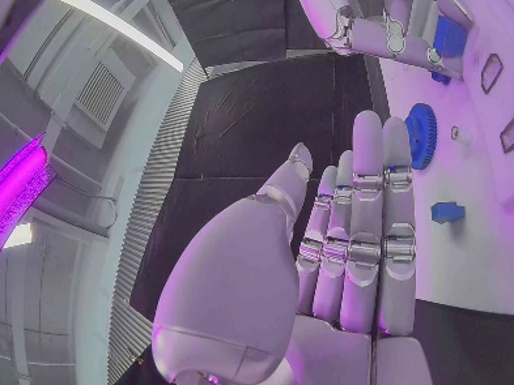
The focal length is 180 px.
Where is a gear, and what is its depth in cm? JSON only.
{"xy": [421, 135], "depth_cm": 13.3}
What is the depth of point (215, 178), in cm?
106.7
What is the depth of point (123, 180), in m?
1.479
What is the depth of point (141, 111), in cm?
163.7
